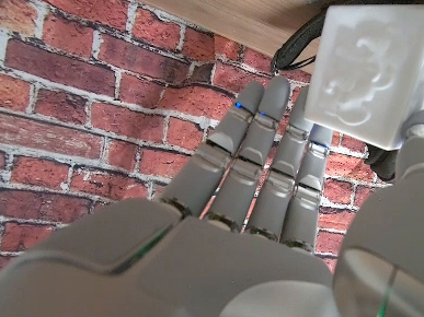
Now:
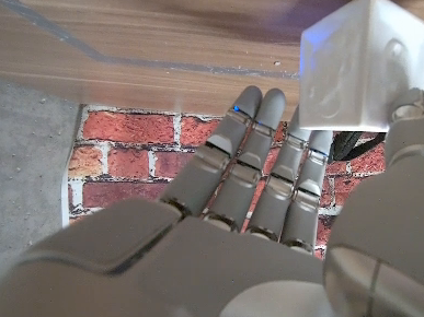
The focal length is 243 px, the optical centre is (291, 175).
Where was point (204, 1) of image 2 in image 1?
out of view
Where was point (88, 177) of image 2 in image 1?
[16, 34]
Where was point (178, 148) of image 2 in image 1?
[128, 38]
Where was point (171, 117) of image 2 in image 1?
[126, 3]
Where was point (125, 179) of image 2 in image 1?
[61, 52]
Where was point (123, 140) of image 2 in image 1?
[65, 9]
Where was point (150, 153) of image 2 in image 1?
[96, 33]
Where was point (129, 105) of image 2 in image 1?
out of view
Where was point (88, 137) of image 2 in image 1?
out of view
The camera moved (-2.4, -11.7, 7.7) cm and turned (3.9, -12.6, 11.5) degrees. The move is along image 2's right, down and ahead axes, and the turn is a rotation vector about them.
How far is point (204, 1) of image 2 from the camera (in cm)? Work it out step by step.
Same point in image 1: out of view, so can't triangulate
Depth by eye ~ 15.0 cm
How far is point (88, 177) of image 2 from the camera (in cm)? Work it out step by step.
Same point in image 1: (16, 34)
Lens distortion: small, but non-square pixels can throw off triangulation
Depth by eye ~ 49.4 cm
